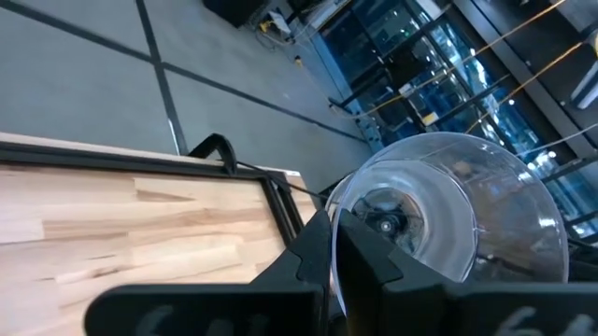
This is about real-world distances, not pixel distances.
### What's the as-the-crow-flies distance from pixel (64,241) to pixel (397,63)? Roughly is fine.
Around 420 centimetres.

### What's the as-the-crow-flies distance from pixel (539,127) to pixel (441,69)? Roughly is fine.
Around 141 centimetres.

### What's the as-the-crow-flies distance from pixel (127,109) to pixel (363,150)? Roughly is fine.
Around 339 centimetres.

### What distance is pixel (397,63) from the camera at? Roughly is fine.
About 396 centimetres.

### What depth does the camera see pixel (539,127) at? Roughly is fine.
Looks like 366 centimetres.

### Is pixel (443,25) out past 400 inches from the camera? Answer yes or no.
No.

